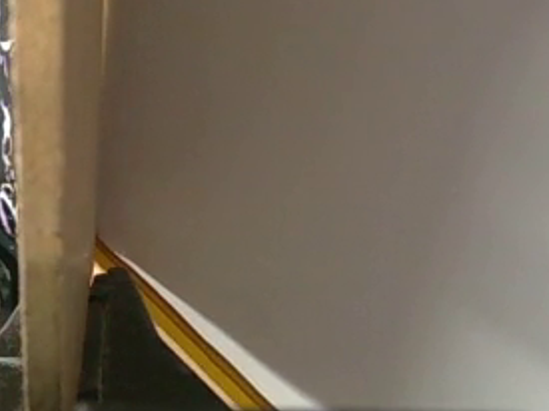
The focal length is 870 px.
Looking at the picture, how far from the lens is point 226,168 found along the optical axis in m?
0.334

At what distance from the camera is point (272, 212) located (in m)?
0.322

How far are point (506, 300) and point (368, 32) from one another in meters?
0.086

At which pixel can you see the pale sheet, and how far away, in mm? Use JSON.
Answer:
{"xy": [520, 92], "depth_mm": 235}

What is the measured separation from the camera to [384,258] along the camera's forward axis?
286 millimetres

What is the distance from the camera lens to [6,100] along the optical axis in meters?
0.474

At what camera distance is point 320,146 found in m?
0.293

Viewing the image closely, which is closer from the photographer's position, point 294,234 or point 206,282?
point 294,234

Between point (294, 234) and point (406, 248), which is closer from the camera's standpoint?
point (406, 248)

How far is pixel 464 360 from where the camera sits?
273 mm

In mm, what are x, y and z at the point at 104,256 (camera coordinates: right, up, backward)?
(-82, -24, -409)

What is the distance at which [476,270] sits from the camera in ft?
0.854

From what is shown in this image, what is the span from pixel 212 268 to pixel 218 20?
0.105 meters

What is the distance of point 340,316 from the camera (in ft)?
1.020

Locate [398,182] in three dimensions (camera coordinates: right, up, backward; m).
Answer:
(0.036, 0.007, -0.273)

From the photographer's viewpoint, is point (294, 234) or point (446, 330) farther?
point (294, 234)

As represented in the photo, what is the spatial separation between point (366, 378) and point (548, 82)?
12.7 centimetres
